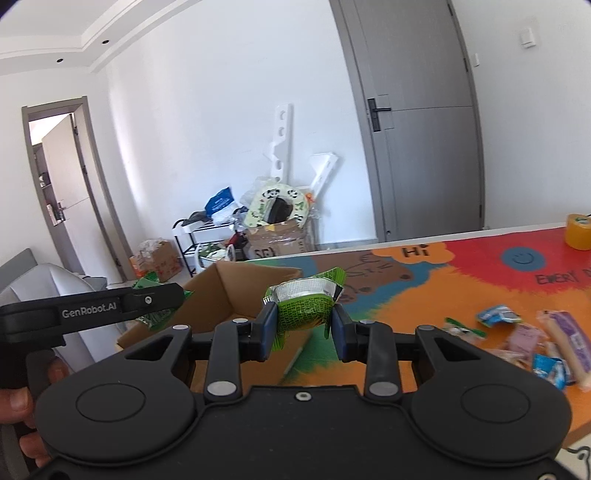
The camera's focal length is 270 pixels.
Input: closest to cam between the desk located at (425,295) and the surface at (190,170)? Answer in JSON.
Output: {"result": "desk located at (425,295)"}
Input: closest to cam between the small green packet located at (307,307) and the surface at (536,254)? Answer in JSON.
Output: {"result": "small green packet located at (307,307)"}
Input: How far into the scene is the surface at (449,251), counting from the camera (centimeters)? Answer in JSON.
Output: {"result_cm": 47.3}
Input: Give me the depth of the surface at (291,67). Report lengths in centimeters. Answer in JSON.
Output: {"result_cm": 160.8}
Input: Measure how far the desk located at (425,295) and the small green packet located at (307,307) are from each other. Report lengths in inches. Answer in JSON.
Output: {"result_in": 12.1}
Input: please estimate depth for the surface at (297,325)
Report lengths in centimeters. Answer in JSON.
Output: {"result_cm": 13.3}
